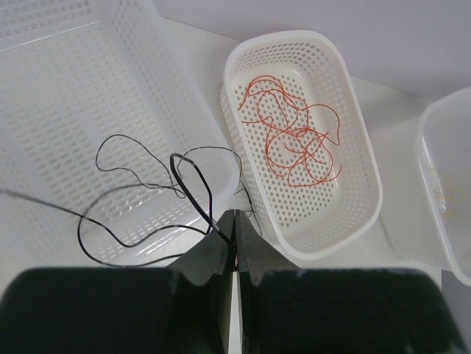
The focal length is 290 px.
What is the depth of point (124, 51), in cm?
42.6
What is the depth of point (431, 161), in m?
0.706
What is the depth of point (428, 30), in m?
0.471
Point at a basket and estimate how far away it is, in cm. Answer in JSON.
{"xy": [313, 220], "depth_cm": 55.8}
